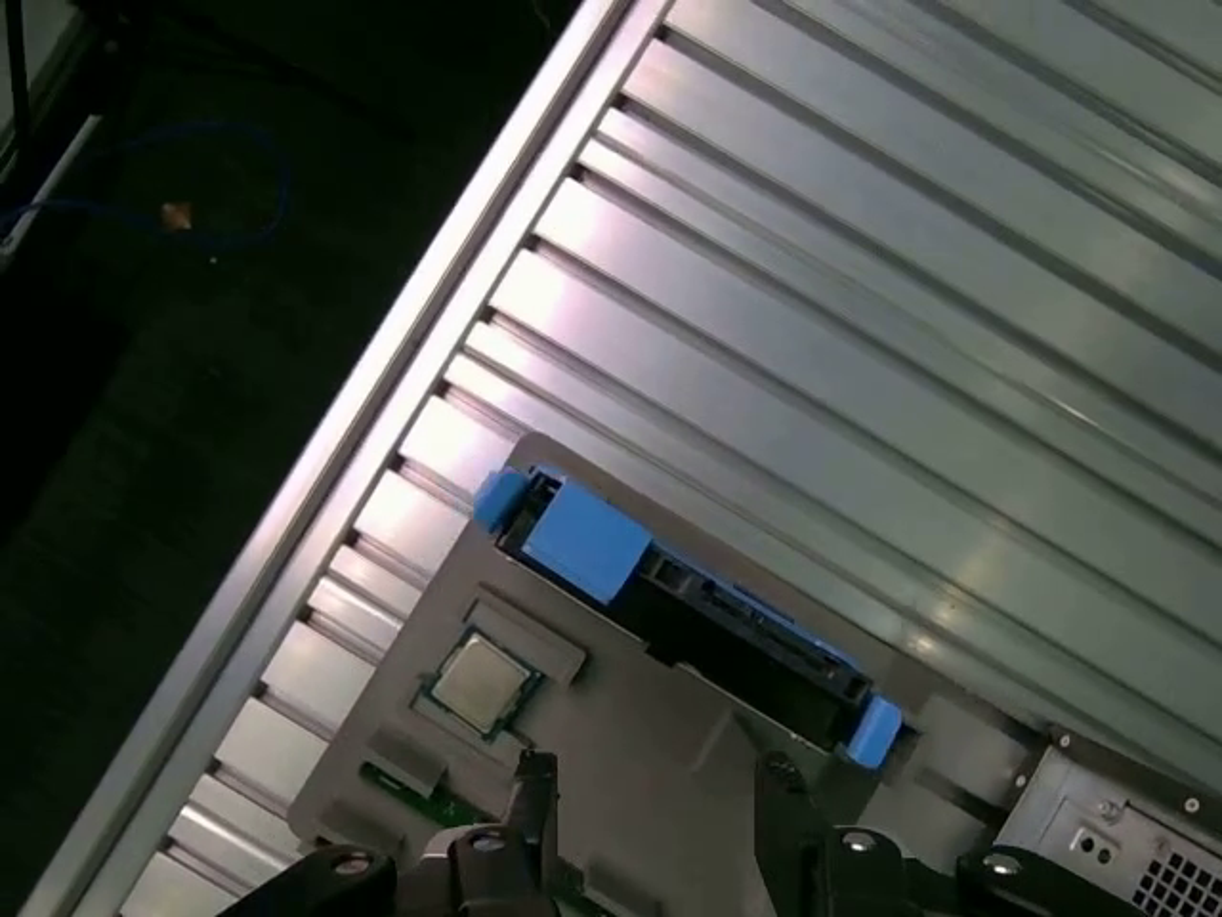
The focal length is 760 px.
**Could a parallel gripper set to 6cm close around the processor chip? (Y/N)**
Y

**camera to the processor chip distance pls**
about 32.3cm

